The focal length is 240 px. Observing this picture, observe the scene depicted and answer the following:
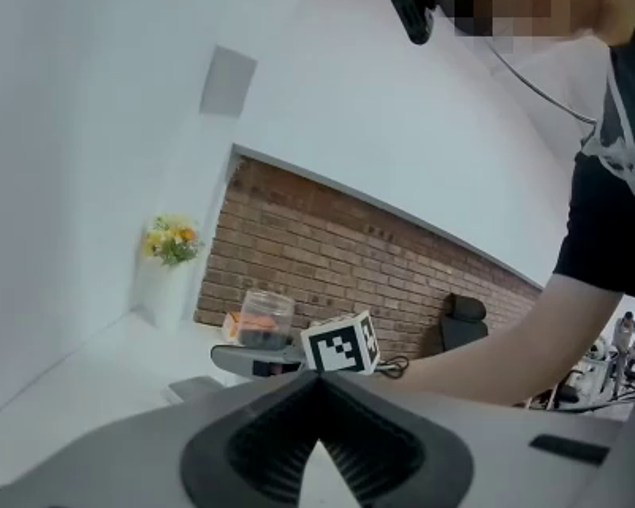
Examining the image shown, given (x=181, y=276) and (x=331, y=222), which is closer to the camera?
(x=181, y=276)

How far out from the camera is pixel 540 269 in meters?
1.738

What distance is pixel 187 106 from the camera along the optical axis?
1.972ft

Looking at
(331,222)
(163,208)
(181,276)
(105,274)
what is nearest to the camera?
(105,274)

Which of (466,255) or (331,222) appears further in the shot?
(466,255)

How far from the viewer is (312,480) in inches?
8.88

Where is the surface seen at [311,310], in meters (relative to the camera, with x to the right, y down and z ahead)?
(-0.029, 0.259, 1.065)

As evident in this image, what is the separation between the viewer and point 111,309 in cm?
46.0

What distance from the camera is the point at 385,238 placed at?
3.993 ft

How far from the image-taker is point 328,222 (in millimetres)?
1101

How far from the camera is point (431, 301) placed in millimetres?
1344

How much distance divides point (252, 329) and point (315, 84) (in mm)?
1056

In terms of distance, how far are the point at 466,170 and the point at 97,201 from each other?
1.655m

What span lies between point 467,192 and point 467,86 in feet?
2.787

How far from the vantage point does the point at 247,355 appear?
25.3cm

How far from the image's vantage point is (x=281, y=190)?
1022 mm

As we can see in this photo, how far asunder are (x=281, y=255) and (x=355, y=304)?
44.0 centimetres

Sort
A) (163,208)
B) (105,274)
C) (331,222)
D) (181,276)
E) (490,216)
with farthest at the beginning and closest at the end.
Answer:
(490,216)
(331,222)
(163,208)
(181,276)
(105,274)

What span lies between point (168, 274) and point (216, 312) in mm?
401

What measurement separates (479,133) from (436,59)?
0.575 meters

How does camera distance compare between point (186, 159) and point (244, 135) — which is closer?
point (186, 159)

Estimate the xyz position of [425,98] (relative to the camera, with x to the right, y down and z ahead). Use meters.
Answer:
(0.612, -0.892, 1.168)

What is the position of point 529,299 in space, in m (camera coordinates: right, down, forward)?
(2.103, 0.443, 1.885)
